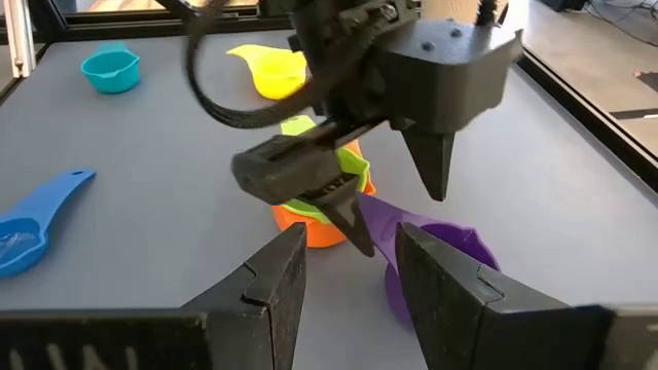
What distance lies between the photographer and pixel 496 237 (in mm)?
300

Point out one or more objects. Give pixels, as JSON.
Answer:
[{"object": "green cup", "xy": [299, 210]}]

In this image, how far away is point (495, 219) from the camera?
316 millimetres

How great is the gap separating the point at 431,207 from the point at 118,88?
1.419 feet

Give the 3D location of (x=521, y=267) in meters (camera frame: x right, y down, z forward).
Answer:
(0.158, 0.063, 0.275)

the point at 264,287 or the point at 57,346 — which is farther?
the point at 264,287

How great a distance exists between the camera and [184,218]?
1.030 feet

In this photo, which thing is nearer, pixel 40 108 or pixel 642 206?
pixel 642 206

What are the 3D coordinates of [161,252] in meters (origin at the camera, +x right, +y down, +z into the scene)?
(-0.142, 0.053, 0.288)

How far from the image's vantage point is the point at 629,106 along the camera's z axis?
96.93 inches

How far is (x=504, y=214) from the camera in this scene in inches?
12.62

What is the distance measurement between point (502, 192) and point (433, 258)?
301mm

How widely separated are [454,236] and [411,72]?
12.9 centimetres

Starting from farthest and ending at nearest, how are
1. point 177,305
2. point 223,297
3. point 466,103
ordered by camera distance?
point 177,305 → point 466,103 → point 223,297

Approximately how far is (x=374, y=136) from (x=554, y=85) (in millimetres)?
287

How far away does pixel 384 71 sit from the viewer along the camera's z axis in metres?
0.160

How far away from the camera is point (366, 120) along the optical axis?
0.182m

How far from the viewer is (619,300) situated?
9.95 inches
